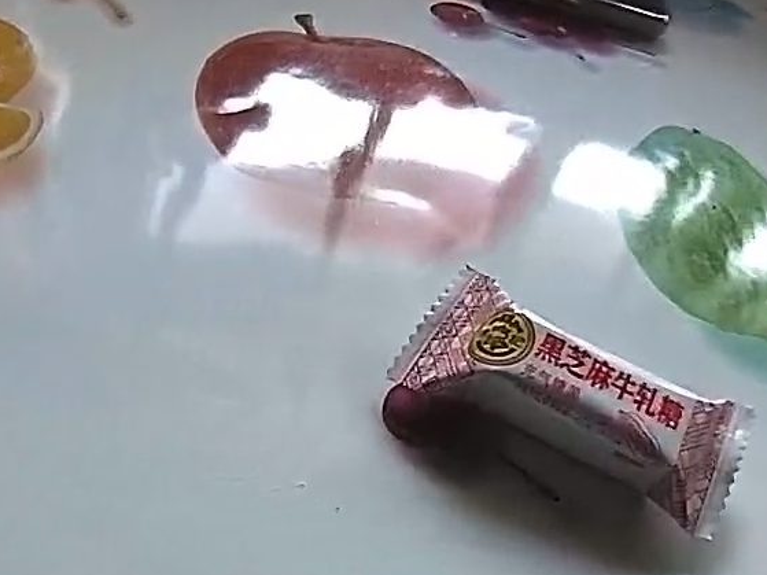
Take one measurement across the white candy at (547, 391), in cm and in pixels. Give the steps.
True size ≈ 7.6 cm
Edges: (405, 343), (739, 456)
Size in the image = √((739 - 405)² + (456 - 343)²) = 353 px
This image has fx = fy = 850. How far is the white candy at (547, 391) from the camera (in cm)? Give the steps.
Depth = focal length × true size / size in the image = 850 × 7.6 / 353 = 18.3 cm
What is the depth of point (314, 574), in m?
0.15
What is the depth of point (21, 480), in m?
0.14
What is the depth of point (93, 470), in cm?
15.0
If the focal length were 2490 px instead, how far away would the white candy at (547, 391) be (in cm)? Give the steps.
Depth = focal length × true size / size in the image = 2490 × 7.6 / 353 = 53.6 cm
